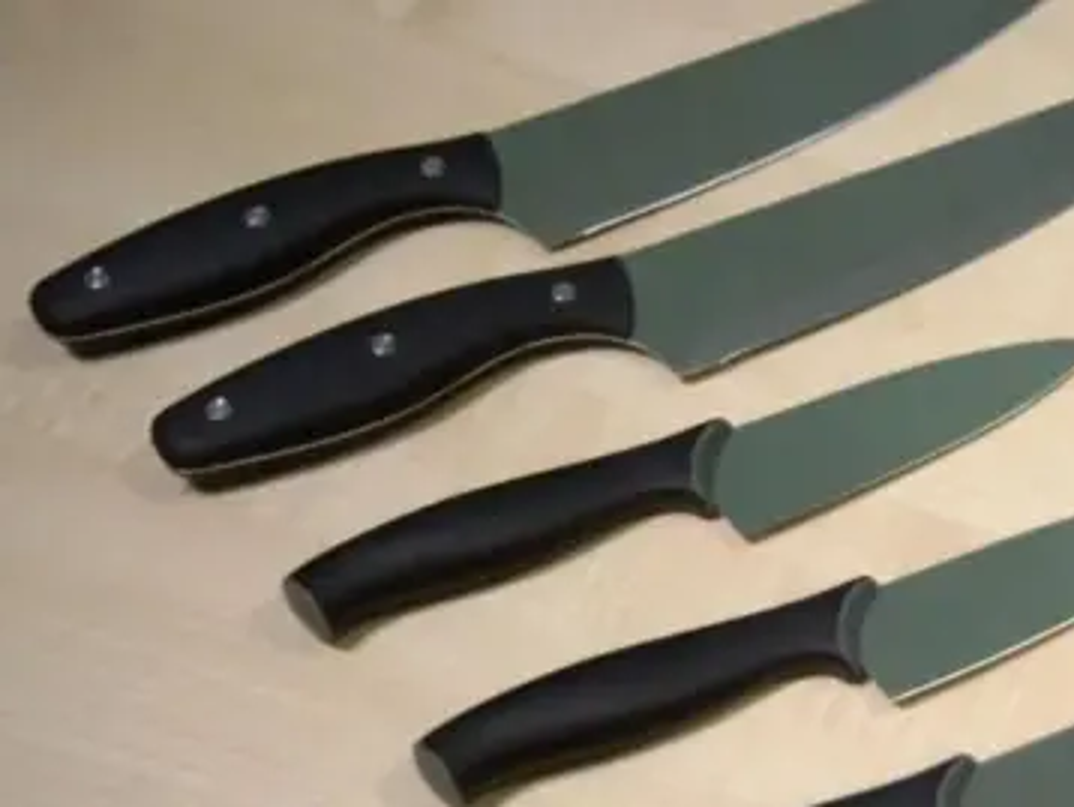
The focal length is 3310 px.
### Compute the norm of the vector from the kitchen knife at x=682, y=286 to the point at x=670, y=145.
Approximately 0.053 meters.

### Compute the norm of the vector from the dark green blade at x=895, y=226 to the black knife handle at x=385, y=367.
Approximately 0.153 meters.

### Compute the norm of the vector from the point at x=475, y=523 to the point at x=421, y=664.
Approximately 0.041 meters.

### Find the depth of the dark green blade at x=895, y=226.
Approximately 0.949 meters.

